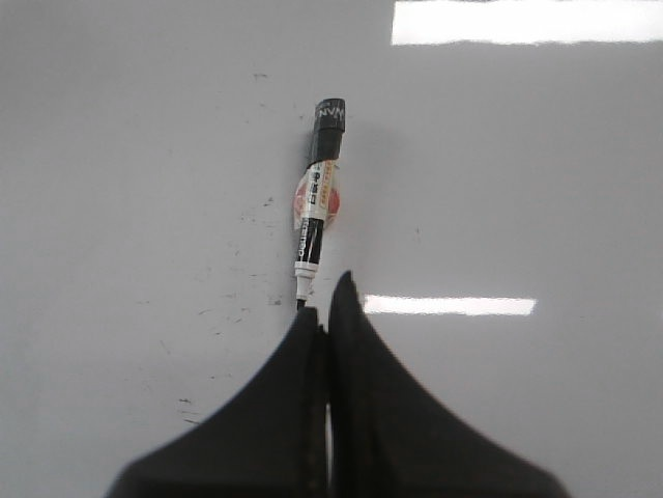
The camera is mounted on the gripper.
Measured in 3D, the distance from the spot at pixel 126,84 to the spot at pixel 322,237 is 18.0 centimeters.
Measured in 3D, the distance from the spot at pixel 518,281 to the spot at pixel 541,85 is 14.0 centimeters.
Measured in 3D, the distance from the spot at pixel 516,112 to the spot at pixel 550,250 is 9.8 centimeters.
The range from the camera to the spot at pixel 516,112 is 35.6 centimeters.
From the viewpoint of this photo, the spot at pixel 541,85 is 36.0 centimeters away.
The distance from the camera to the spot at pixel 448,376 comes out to 32.1 centimeters.
